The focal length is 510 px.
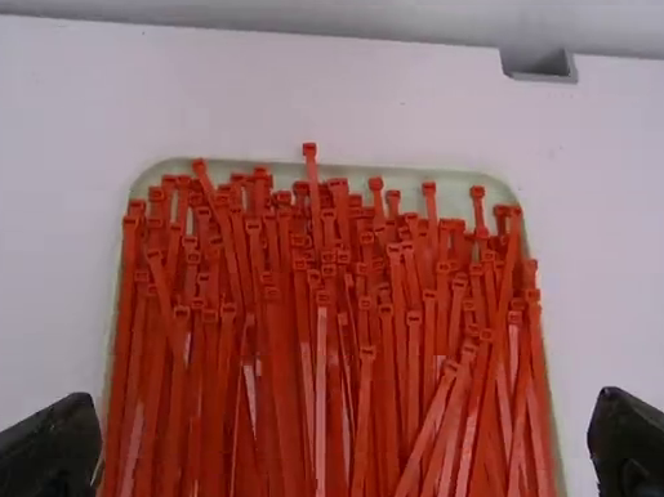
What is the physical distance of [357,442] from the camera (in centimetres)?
27.9

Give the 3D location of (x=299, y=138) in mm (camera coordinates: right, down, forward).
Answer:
(-23, -78, 354)

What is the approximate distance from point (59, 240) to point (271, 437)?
0.17 m

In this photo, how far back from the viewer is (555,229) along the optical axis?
35.8 cm

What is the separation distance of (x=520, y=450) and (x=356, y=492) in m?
0.10

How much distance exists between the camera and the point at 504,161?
37.2cm

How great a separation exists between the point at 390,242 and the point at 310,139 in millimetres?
95

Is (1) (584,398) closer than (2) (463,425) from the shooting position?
No

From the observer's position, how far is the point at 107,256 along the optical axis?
0.31m

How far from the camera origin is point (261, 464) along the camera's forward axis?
0.28 metres

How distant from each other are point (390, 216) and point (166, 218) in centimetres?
14.3

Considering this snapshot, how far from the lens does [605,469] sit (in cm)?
8.9

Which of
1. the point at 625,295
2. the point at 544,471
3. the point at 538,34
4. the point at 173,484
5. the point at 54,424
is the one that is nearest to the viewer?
the point at 54,424

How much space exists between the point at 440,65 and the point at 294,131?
13.6 cm

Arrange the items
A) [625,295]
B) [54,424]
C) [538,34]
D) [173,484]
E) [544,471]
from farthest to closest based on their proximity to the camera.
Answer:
[538,34] > [625,295] > [544,471] > [173,484] > [54,424]

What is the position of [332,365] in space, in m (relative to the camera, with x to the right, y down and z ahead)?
(0.000, 0.067, 0.292)

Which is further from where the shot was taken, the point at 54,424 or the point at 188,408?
the point at 188,408

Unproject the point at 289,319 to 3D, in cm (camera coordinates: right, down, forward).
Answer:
(-2.5, 4.2, 29.9)

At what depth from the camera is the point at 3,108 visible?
331 mm

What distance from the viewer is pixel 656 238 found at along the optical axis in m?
0.37

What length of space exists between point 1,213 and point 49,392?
4.51 inches

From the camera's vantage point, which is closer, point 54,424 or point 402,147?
point 54,424

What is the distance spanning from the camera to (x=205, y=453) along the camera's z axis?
271 millimetres
